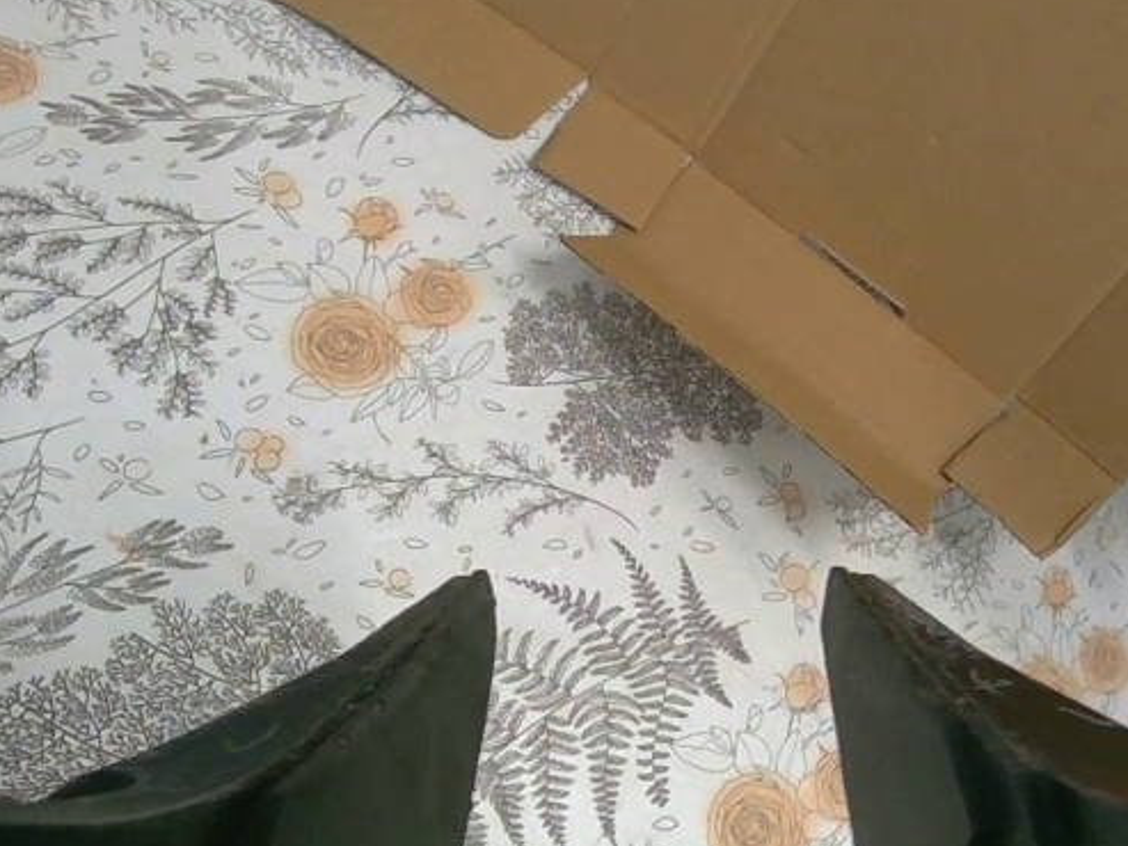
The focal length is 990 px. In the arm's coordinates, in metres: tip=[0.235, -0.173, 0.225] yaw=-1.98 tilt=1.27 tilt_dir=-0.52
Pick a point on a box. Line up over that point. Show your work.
Box: at (989, 149)
Where the gripper would land: (453, 743)
Offset right in the image ≈ 0.177 m
Offset up in the image ≈ 0.227 m
Image right, in the arm's axes = (cos(yaw), sin(yaw)) = (cos(-1.98), sin(-1.98)) = (-0.398, -0.917)
Image up, in the arm's axes = (-sin(yaw), cos(yaw)) = (0.917, -0.398)
Move = offset right * image right + offset up * image up = 0.177 * (-0.398, -0.917) + 0.227 * (0.917, -0.398) = (0.138, -0.253) m
Target = tip + move = (0.235, -0.173) + (0.138, -0.253) = (0.373, -0.426) m
Length of the move = sqrt(0.138^2 + (-0.253)^2) = 0.288 m
Lined up before the move (within 0.02 m)? 0.288 >= 0.02, so no
